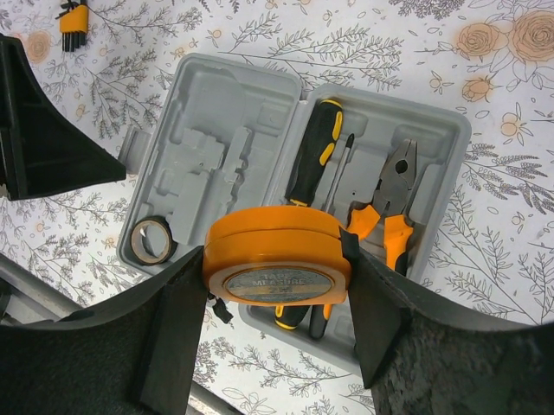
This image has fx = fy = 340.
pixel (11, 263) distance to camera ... 38 cm.
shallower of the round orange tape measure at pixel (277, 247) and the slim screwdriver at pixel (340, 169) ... The round orange tape measure.
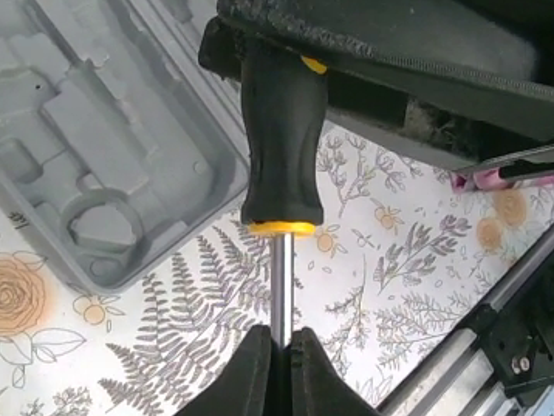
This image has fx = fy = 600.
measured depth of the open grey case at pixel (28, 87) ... 32 cm.
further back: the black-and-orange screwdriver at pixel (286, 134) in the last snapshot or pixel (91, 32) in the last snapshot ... Pixel (91, 32) in the last snapshot.
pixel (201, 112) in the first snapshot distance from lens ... 32 cm.
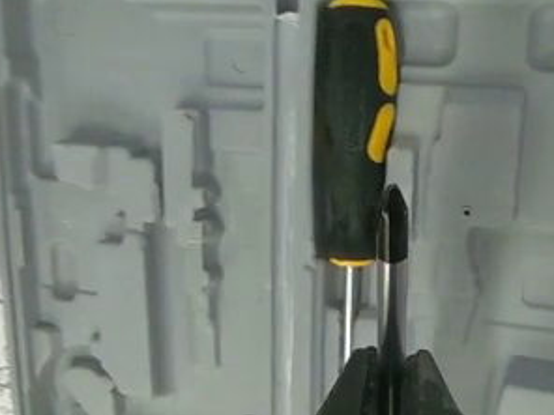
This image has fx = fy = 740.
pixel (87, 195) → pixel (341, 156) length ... 11 cm.
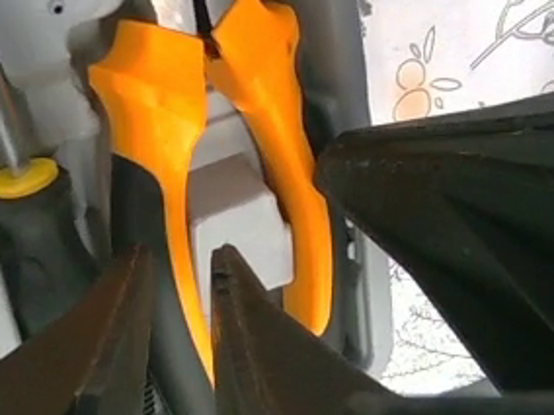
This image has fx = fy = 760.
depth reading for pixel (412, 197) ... 15 cm.
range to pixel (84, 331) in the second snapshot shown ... 31 cm.
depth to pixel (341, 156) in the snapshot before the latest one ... 23 cm.
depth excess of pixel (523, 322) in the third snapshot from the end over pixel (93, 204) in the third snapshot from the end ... 14 cm.
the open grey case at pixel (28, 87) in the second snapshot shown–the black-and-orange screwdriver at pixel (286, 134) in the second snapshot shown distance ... 23 cm.
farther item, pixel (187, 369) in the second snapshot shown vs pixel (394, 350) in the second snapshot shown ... Pixel (394, 350) in the second snapshot shown.
